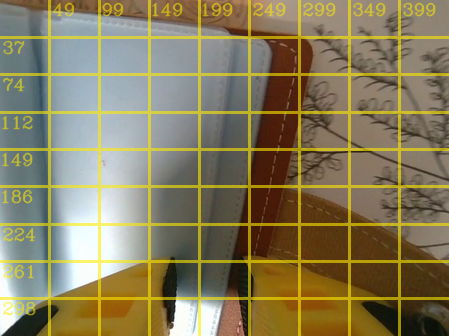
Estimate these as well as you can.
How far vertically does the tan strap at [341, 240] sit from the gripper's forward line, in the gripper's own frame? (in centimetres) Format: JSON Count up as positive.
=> {"up_cm": 1.4}
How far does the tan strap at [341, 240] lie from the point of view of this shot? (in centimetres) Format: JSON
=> {"estimate_cm": 8.4}
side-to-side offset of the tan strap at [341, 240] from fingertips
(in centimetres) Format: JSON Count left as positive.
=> {"left_cm": -3.7}
